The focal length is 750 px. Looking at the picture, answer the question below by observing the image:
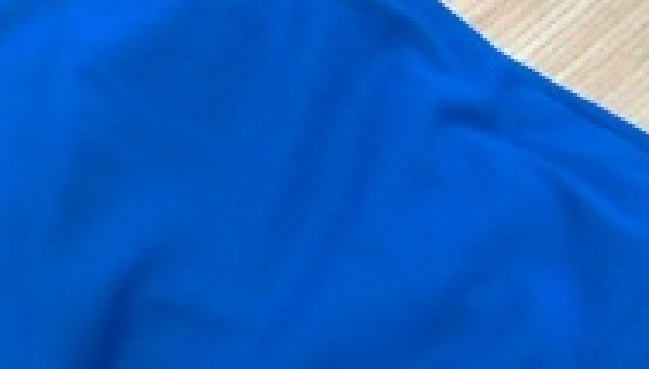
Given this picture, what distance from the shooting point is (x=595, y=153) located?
0.191 metres

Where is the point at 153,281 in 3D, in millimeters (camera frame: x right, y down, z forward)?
(-36, 20, 155)

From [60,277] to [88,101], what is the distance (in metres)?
0.042

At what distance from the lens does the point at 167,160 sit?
0.171 meters

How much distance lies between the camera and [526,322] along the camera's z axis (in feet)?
0.529

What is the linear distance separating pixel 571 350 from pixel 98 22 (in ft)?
0.428

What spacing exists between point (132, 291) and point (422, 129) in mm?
82

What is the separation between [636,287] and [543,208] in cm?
2.6

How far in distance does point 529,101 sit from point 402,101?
33mm

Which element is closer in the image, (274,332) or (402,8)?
(274,332)

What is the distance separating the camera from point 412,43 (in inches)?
7.53

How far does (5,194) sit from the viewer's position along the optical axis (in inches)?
6.55

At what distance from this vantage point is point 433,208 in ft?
0.577

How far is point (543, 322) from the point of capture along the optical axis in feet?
0.531

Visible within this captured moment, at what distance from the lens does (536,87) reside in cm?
20.0

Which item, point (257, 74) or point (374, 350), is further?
point (257, 74)

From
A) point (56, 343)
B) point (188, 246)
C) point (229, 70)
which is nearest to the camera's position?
point (56, 343)

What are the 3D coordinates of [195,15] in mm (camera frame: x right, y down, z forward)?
(-32, -40, 183)

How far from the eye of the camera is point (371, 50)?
18.9 cm

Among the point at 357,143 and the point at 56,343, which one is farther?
the point at 357,143

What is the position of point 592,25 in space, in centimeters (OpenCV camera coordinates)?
(7.1, -4.2, 22.2)

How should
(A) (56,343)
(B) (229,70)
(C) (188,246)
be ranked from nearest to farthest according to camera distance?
(A) (56,343), (C) (188,246), (B) (229,70)

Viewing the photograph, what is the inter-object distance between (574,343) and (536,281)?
16 millimetres
